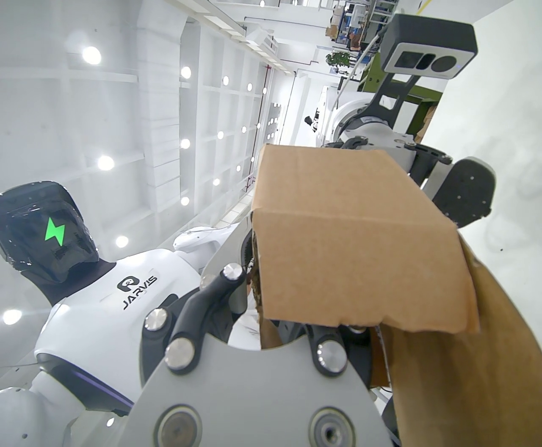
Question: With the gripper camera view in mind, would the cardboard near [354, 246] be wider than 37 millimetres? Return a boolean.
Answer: True

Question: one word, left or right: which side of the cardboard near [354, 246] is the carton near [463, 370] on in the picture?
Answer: right

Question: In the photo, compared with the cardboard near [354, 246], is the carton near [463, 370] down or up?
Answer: down

